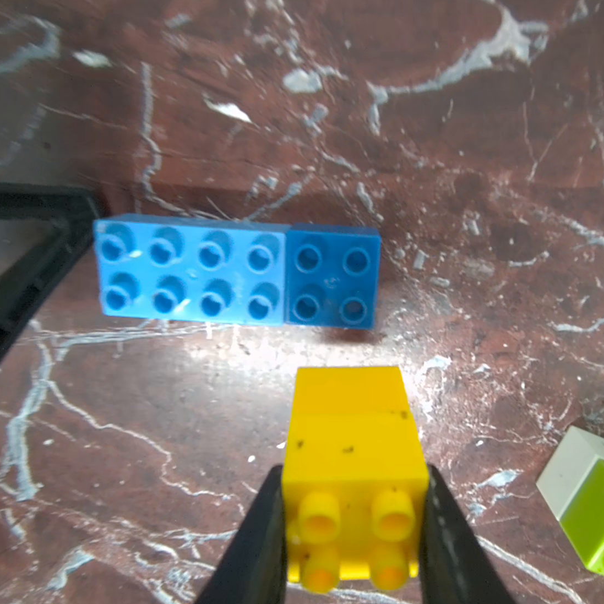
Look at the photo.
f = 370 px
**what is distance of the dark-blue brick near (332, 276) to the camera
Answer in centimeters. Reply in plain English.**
Roughly 12.8 centimeters from the viewpoint.

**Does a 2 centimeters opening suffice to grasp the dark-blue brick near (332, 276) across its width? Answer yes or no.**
no

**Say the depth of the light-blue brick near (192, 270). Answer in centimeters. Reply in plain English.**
About 12.9 centimeters from the camera.

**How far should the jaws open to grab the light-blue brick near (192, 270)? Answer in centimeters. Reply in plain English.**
3.4 centimeters, roughly.

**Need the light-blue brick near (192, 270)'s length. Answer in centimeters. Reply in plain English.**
I'd guess 6.4 centimeters.

